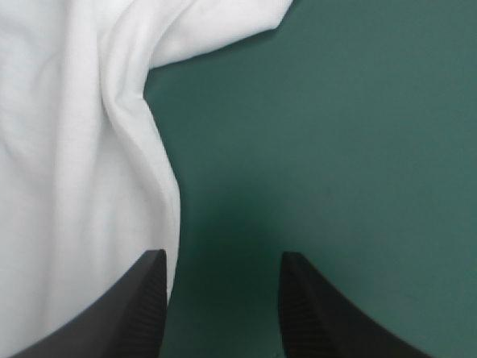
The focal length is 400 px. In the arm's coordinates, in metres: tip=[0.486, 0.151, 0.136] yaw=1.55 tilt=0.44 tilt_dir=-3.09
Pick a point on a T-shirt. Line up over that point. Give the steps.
T-shirt: at (69, 187)
Going straight down, the gripper lands at: (224, 259)
Offset right in the image ≈ -0.063 m
Offset up in the image ≈ 0.030 m
Image right, in the arm's axes = (cos(yaw), sin(yaw)) = (cos(1.55), sin(1.55)) = (0.021, 1.000)
Image up, in the arm's axes = (-sin(yaw), cos(yaw)) = (-1.000, 0.021)
Move = offset right × image right + offset up × image up = -0.063 × (0.021, 1.000) + 0.030 × (-1.000, 0.021) = (-0.031, -0.062) m
New position = tip + move = (0.486, 0.151) + (-0.031, -0.062) = (0.455, 0.089) m
Distance to move = √((-0.031)² + (-0.062)²) = 0.069 m
Lined up to begin with (within 0.02 m)? 0.069 ≥ 0.02, so no
